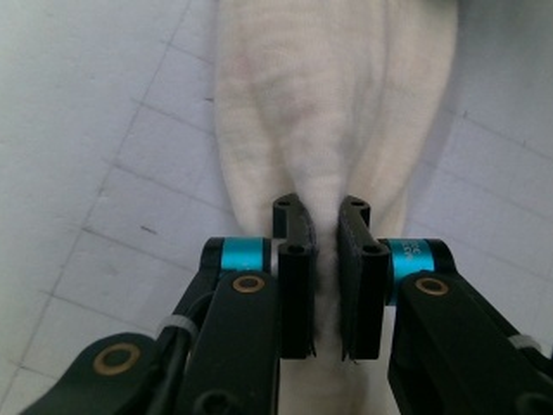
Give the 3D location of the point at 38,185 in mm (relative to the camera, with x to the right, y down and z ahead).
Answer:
(-66, -6, 104)

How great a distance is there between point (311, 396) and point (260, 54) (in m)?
0.084

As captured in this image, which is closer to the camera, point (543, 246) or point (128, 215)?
point (128, 215)

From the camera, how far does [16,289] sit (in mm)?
102

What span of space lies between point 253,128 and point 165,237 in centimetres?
4.1

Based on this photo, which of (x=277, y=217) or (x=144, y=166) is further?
(x=144, y=166)

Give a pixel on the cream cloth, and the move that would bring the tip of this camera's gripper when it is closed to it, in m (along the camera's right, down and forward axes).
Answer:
[330, 113], offset (0.002, -0.029, -0.026)

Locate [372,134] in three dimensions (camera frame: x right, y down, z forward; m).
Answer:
(0.026, -0.020, 0.099)

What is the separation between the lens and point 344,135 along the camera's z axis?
0.088m

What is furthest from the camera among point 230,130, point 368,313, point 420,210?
point 420,210

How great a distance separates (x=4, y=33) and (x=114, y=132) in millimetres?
40

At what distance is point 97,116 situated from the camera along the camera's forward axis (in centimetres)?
10.7

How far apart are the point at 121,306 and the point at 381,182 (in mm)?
79

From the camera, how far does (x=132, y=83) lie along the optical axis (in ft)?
0.358

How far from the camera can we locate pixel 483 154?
0.125 meters

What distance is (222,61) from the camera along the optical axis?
0.104m

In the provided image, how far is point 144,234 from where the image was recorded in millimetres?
107

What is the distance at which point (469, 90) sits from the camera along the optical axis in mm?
126
